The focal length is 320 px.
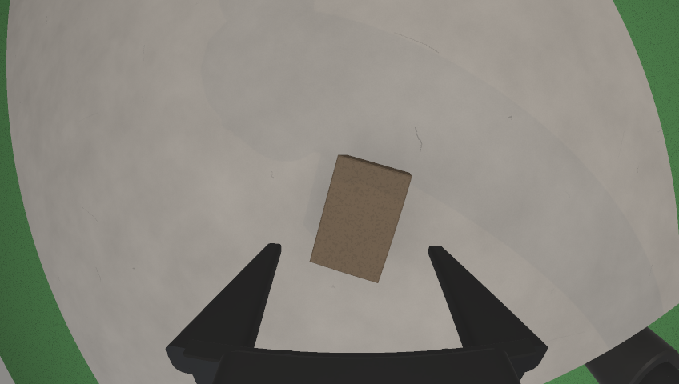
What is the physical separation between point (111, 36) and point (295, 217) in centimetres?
28.0

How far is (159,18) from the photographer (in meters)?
0.245

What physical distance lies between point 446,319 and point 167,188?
260mm

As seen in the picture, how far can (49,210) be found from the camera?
30.4cm

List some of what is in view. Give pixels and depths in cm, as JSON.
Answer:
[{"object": "box", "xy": [359, 217], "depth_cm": 19.5}]

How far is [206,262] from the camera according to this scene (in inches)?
10.31

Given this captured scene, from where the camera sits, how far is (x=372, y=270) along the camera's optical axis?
0.649ft

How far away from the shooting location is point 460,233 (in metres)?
0.222

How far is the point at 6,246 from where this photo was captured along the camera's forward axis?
55.72 inches

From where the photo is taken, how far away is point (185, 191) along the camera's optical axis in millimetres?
257

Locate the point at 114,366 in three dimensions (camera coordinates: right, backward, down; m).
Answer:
(-0.299, -0.314, 0.233)

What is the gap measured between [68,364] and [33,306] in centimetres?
46.8

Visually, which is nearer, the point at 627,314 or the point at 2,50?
the point at 627,314

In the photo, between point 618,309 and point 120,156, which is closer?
point 618,309

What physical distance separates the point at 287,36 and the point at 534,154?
0.205 meters

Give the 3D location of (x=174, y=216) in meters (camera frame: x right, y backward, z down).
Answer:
(-0.146, -0.262, 0.022)

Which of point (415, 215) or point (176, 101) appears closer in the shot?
point (415, 215)

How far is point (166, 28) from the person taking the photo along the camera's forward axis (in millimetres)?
245
